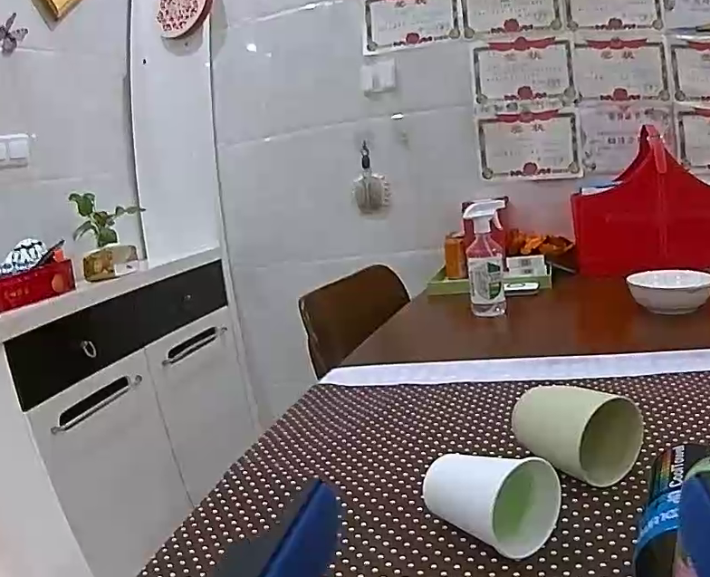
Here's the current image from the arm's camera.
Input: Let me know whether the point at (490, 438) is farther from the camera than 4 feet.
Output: No.
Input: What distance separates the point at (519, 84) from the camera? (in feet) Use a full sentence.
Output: The camera is separated from the point at (519, 84) by 4.6 feet.
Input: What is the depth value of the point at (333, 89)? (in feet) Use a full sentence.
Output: The point at (333, 89) sits 5.2 feet from the camera.
